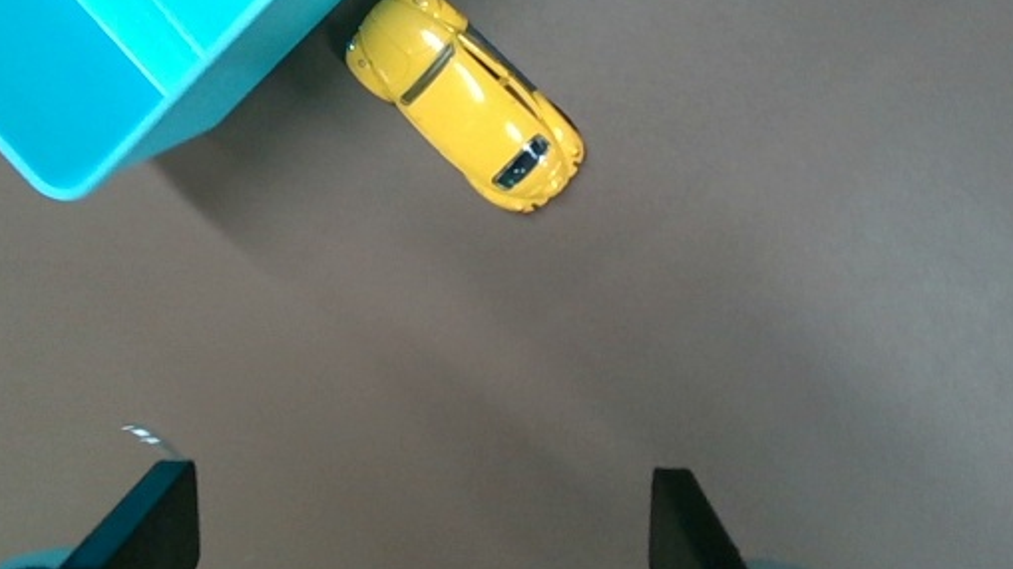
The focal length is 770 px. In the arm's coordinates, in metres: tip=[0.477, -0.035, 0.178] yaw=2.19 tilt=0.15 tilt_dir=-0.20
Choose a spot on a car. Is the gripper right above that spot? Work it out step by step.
Car: pixel (468, 114)
Going straight down, the gripper lands at: (496, 279)
Gap right in the picture ≈ -0.008 m
Gap up in the picture ≈ 0.075 m
Picture right, in the arm's axes = (cos(yaw), sin(yaw)) = (cos(2.19), sin(2.19)) = (-0.580, 0.814)
Picture up, in the arm's axes = (-sin(yaw), cos(yaw)) = (-0.814, -0.580)
Move = gap right × picture right + gap up × picture up = -0.008 × (-0.580, 0.814) + 0.075 × (-0.814, -0.580) = (-0.056, -0.050) m
Goal = tip + move = (0.477, -0.035) + (-0.056, -0.050) = (0.421, -0.085) m
Distance to move = √((-0.056)² + (-0.050)²) = 0.075 m
Lined up (within 0.02 m)? 0.075 ≥ 0.02, so no
